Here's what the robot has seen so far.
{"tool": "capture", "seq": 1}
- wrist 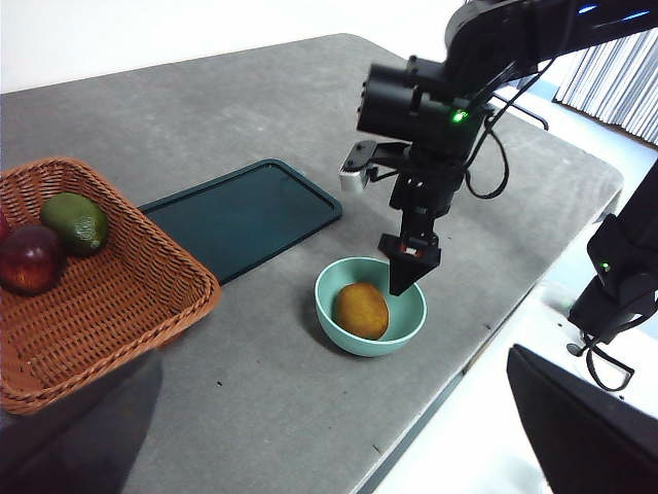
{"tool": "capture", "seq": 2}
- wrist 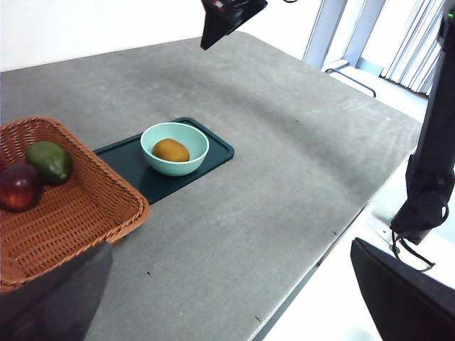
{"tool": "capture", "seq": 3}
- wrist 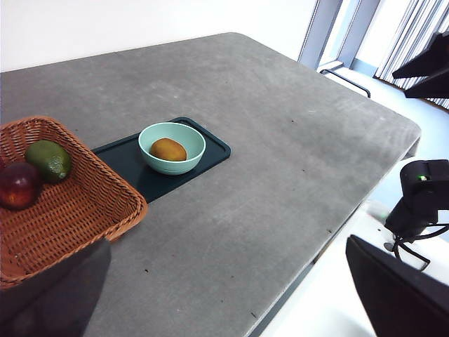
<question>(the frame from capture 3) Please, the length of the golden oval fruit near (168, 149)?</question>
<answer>2.6 inches</answer>
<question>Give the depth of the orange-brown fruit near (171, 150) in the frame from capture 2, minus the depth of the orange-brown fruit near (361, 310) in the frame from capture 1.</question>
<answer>3.4 inches</answer>
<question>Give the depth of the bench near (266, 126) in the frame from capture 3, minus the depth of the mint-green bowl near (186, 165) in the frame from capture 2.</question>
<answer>9.0 inches</answer>
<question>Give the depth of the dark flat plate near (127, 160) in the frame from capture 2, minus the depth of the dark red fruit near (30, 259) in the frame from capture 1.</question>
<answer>6.5 inches</answer>
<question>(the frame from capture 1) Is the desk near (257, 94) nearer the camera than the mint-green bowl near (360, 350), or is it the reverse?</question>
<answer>the mint-green bowl</answer>
